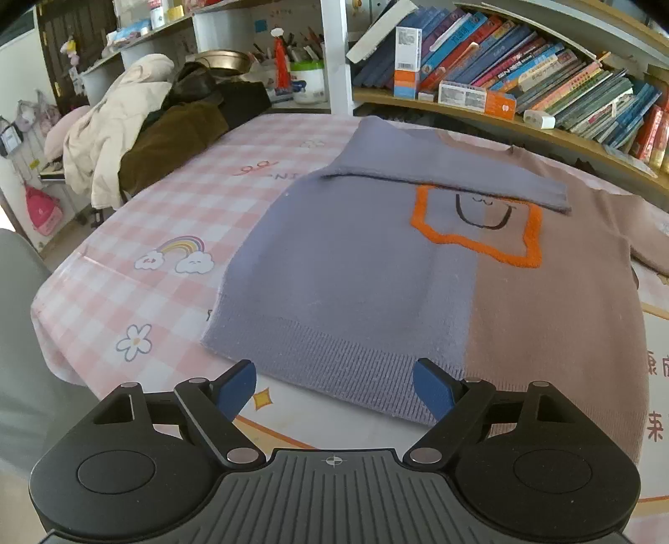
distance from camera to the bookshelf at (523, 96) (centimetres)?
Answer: 42.8 cm
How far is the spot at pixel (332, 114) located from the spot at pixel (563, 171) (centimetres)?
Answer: 43.2 cm
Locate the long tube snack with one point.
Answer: This photo doesn't show any long tube snack.
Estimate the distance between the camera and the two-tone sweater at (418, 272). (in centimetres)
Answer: 23.6 cm
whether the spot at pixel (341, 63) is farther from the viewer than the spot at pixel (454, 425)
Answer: Yes
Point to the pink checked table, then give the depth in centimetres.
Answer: (167, 234), 31.2 cm
